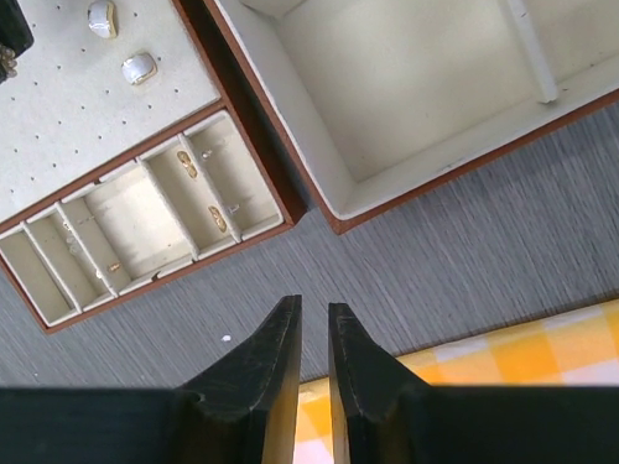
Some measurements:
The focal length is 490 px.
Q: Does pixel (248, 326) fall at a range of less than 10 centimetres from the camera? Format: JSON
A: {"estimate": false}
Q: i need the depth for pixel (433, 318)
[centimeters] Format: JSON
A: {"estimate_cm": 23.8}
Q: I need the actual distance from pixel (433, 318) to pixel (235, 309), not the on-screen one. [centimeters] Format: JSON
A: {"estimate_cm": 10.4}
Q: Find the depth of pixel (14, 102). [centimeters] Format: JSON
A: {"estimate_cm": 22.4}
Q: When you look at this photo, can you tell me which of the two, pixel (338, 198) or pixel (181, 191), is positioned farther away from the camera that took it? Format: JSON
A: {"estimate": "pixel (181, 191)"}
